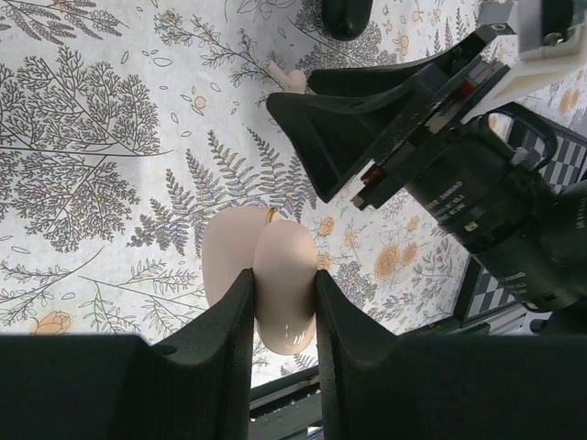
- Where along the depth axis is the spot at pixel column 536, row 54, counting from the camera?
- 163 millimetres
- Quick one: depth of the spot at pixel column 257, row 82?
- 267 millimetres
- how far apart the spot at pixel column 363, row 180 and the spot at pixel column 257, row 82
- 100 millimetres
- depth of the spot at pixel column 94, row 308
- 243 millimetres
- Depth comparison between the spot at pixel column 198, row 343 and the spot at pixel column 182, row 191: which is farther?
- the spot at pixel column 182, row 191
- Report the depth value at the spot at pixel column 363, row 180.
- 238 millimetres
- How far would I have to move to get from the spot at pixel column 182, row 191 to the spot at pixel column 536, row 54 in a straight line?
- 204 millimetres
